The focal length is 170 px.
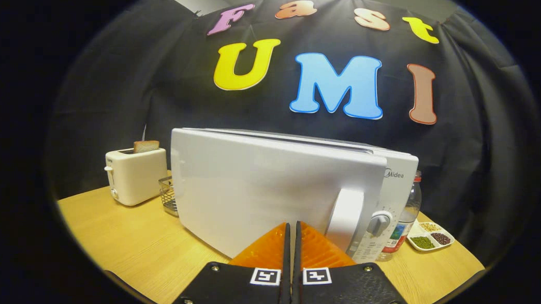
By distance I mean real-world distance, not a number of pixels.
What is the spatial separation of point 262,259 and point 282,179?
3.22 inches

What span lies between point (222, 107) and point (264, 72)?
239mm

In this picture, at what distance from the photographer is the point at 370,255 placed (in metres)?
0.197

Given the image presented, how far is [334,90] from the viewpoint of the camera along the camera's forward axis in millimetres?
530

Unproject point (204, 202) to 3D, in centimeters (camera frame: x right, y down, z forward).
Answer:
(-9.7, 8.0, 22.0)

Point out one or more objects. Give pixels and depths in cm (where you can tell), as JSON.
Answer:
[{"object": "microwave door", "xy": [271, 192], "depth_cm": 15.5}, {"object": "handle", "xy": [346, 217]}]

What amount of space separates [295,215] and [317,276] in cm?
8.8

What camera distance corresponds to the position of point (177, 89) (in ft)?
2.432

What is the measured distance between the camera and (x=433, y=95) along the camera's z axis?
1.292 ft

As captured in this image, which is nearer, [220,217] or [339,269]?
[339,269]

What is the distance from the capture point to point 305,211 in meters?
0.139

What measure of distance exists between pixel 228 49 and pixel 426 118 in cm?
93.3

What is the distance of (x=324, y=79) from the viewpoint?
53.8cm

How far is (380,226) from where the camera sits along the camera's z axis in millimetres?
177

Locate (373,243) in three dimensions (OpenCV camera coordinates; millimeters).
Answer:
(155, 167, 192)

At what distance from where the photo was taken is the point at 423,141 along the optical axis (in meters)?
0.440

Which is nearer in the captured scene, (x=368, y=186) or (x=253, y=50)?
(x=368, y=186)
